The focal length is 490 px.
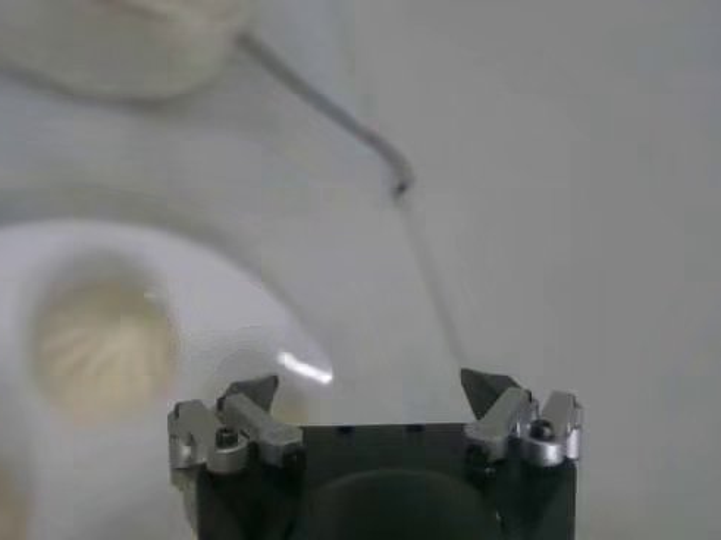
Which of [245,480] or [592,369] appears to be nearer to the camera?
[245,480]

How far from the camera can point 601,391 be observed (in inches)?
16.94

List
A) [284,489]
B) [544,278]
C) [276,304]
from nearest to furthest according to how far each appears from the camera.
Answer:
[284,489]
[276,304]
[544,278]

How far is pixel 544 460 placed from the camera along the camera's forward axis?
150 mm

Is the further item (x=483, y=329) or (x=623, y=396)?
(x=483, y=329)

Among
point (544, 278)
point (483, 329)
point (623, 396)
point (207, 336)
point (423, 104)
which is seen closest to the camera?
point (207, 336)

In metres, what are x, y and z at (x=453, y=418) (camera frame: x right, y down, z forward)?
(0.093, 0.151, 0.487)

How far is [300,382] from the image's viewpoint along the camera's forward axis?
1.217ft

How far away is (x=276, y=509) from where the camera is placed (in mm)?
131

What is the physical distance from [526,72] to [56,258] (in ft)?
1.437

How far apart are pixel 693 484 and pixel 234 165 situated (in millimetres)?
473

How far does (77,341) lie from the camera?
0.284 meters

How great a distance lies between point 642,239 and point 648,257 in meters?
0.016

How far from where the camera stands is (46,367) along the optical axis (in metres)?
0.270

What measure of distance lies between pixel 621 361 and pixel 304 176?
0.348 metres

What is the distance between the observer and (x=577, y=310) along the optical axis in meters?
0.445

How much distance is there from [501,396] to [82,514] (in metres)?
0.227

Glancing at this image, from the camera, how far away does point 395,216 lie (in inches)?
23.04

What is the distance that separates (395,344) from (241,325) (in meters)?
0.178

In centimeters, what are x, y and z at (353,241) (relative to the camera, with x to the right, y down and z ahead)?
(-0.8, -3.0, 51.0)

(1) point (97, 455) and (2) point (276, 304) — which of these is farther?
(2) point (276, 304)

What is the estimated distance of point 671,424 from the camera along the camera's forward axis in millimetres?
392

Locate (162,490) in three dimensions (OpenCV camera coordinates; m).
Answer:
(-0.117, 0.131, 0.281)
